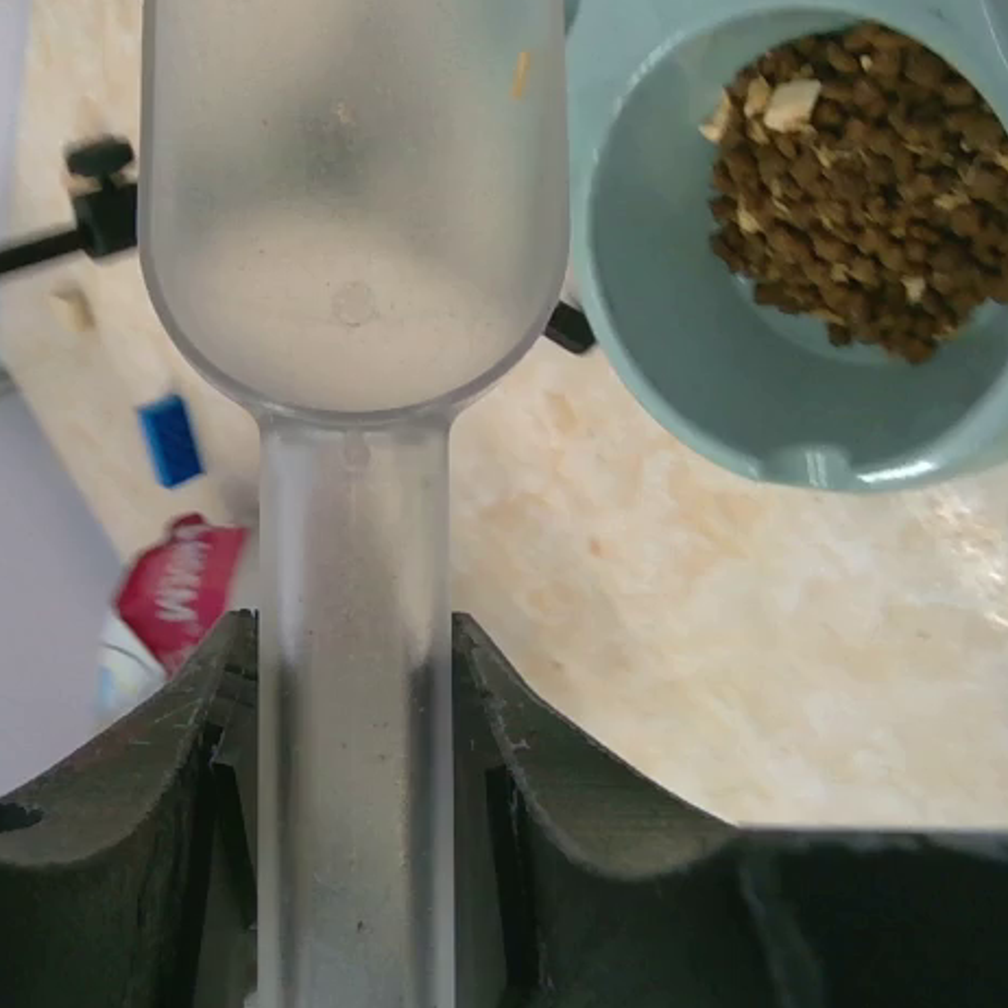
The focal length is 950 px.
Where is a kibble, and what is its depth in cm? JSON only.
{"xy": [873, 236], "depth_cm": 25.5}
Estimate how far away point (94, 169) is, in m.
0.30
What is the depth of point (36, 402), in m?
0.98
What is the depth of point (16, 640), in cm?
97.9
